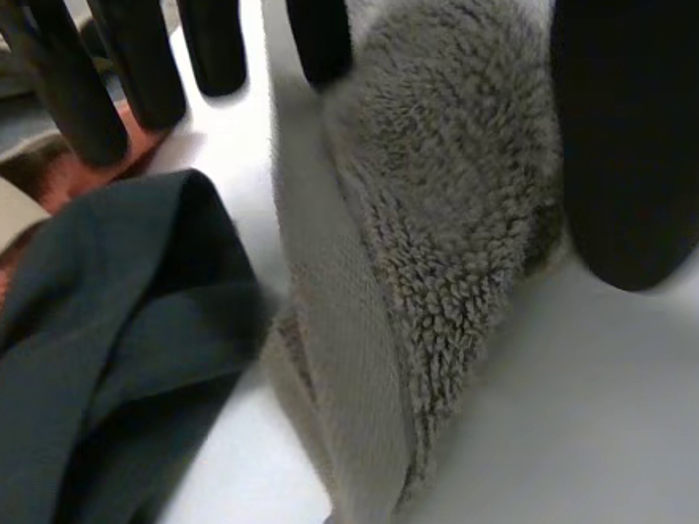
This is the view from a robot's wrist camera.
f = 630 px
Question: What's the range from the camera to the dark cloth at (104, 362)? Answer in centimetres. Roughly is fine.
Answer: 16 cm

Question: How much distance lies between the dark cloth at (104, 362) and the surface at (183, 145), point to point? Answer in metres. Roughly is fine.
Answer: 0.19 m

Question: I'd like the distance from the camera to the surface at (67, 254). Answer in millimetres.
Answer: 199 mm

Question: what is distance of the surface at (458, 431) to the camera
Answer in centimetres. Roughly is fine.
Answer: 13 cm

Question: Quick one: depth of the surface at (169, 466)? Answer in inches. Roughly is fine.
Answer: 7 in

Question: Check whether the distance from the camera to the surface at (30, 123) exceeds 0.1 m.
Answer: Yep

